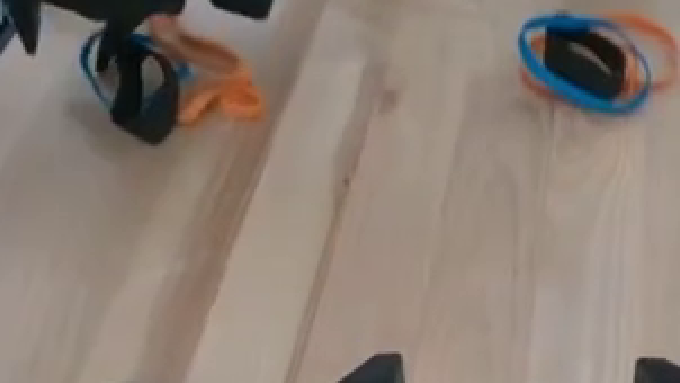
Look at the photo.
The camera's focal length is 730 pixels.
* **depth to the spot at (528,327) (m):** 0.30
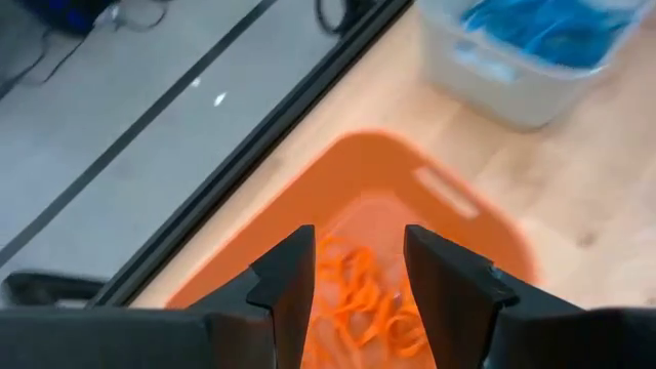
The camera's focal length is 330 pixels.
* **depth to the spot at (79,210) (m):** 1.41
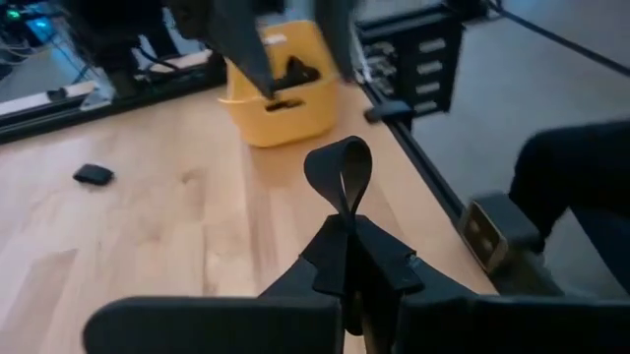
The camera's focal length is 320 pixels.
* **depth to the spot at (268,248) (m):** 0.30
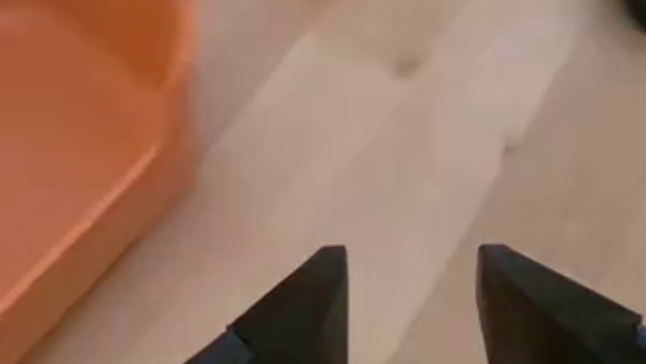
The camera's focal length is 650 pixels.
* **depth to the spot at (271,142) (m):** 0.24
